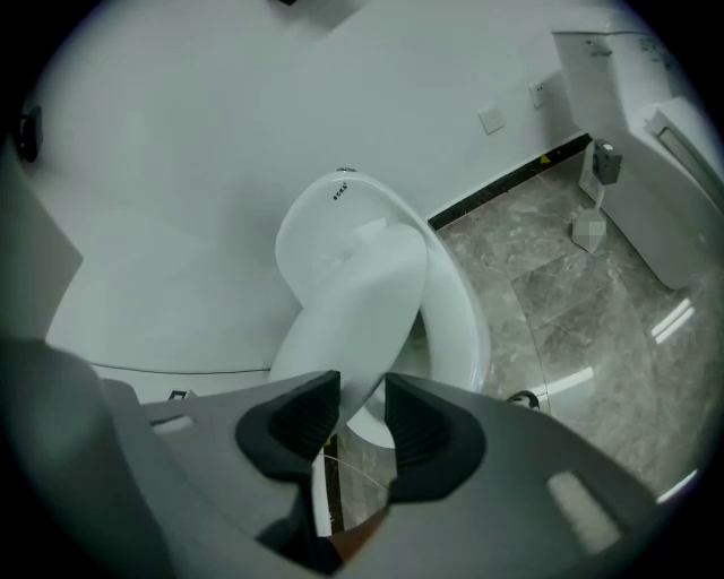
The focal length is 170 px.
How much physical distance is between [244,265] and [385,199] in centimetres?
88.3

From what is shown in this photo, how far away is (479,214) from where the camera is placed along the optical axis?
67.9cm

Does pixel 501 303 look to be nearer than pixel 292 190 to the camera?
Yes

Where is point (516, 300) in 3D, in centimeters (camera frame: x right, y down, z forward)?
(53.5, 4.9, 48.0)

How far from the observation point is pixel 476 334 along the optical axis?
0.221 metres

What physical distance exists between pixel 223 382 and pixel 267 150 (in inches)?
36.71

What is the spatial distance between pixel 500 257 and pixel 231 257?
1.299 meters

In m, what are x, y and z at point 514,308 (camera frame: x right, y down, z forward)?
(0.523, 0.076, 0.477)

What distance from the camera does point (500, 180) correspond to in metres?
0.553

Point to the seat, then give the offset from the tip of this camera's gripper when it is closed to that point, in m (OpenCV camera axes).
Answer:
(462, 317), offset (0.158, -0.006, 0.132)

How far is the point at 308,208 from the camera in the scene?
38.4cm

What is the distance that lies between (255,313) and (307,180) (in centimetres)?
68.9

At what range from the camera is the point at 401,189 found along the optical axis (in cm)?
62.5

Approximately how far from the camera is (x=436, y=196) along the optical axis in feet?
2.137

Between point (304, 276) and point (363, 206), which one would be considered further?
point (304, 276)

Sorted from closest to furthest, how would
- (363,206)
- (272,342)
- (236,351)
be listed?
1. (363,206)
2. (236,351)
3. (272,342)

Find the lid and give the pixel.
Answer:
[355, 304]

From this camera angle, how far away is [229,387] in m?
0.565

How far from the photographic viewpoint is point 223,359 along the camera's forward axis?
1.966 feet
